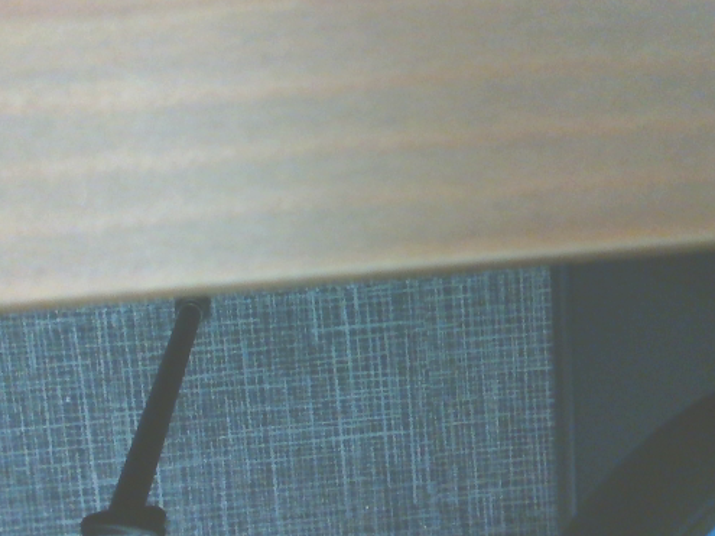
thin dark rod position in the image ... (152, 454)
